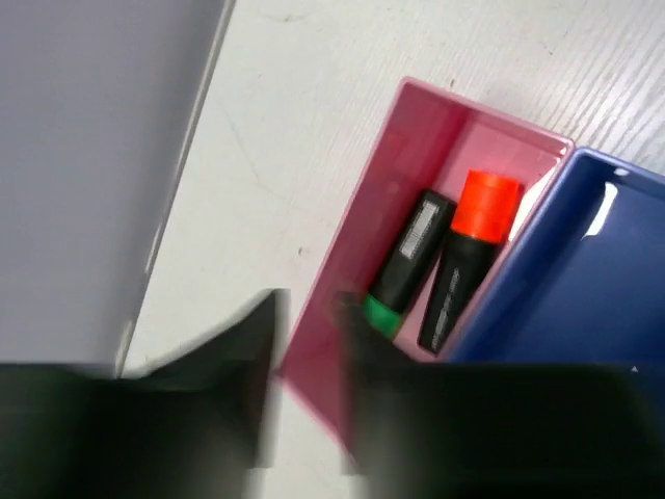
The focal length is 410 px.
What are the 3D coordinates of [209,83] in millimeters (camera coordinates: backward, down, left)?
(-367, -154, 104)

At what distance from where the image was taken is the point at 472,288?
0.212m

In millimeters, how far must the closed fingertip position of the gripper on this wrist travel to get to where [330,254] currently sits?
55

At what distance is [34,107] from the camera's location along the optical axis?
1.045 ft

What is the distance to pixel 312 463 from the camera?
31.4 cm

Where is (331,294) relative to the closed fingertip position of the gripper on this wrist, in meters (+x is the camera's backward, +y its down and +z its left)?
(-0.071, 0.005, -0.009)

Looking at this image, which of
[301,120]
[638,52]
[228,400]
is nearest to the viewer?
[228,400]

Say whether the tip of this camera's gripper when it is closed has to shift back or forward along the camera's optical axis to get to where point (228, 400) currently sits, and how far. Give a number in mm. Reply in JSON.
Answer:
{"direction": "back", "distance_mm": 86}

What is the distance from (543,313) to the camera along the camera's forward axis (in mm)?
206

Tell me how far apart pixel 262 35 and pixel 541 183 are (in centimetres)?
23.9

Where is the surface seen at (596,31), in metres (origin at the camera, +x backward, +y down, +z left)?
(-0.188, -0.103, -0.127)

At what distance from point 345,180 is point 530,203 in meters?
0.119

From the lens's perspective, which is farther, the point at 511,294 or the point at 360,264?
the point at 360,264

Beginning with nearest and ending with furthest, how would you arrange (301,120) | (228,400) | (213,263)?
(228,400)
(301,120)
(213,263)

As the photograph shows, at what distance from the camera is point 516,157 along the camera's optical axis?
208 millimetres

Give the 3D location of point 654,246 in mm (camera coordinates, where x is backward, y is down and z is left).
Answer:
(-177, -3, -145)

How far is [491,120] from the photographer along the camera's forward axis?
0.582 ft

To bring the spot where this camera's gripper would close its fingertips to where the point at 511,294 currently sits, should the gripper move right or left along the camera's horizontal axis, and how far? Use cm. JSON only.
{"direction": "right", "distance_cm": 9.2}

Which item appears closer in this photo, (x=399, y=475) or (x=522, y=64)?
(x=399, y=475)

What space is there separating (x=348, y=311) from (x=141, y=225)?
39.0cm

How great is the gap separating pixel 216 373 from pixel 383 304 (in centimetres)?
17.6

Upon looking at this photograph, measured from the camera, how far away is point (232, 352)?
0.087 metres

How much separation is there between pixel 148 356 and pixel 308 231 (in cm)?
27.4

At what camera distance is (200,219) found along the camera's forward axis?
1.249 ft

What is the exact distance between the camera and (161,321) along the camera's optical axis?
433mm

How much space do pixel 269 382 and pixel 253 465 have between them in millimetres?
25

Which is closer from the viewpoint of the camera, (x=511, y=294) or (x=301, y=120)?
(x=511, y=294)
